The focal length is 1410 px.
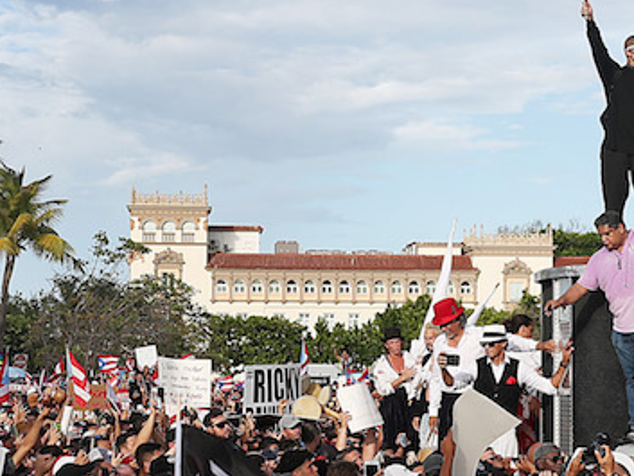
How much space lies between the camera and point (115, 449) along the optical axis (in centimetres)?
1567

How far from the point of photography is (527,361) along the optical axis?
47.4 feet

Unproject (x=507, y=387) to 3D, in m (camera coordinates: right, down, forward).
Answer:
(1.94, 1.52, 14.26)

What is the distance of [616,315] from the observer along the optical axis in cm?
1317

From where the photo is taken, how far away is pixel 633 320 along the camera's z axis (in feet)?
42.8

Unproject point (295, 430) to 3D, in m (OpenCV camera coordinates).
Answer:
(-0.25, 2.30, 16.79)

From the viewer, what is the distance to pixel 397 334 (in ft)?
53.0

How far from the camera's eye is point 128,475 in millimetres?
9619

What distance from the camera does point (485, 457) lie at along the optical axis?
10737 mm

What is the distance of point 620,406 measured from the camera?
1436 centimetres

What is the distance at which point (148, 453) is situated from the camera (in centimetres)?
1163
